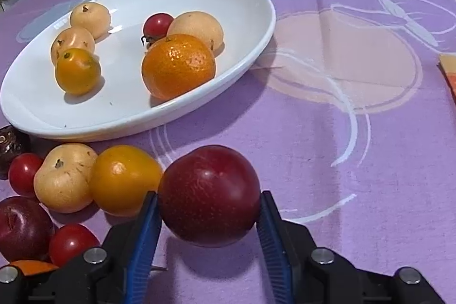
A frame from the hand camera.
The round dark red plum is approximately 3.9 centimeters in width.
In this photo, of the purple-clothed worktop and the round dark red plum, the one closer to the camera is the round dark red plum.
